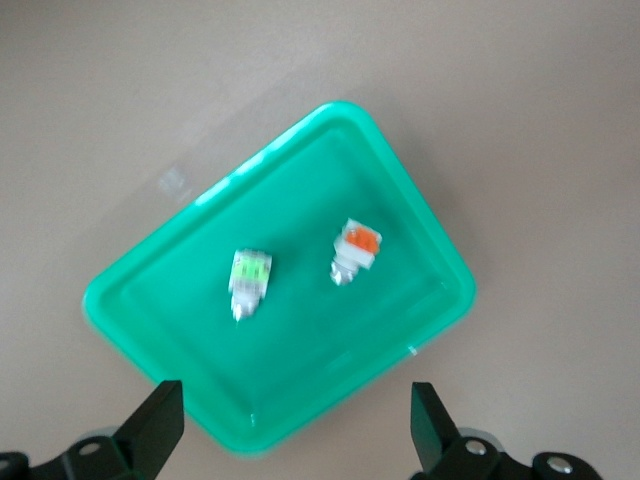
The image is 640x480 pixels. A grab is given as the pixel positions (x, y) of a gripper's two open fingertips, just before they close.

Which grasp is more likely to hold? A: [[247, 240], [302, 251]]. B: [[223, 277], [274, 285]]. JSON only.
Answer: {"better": "B", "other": "slips"}

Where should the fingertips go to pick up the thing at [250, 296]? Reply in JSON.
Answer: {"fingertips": [[221, 277], [277, 284]]}

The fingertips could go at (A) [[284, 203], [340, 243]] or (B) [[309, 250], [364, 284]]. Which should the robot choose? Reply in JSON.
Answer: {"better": "B", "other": "finger_hits_object"}

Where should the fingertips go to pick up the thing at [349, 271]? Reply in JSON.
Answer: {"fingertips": [[323, 213], [371, 276]]}

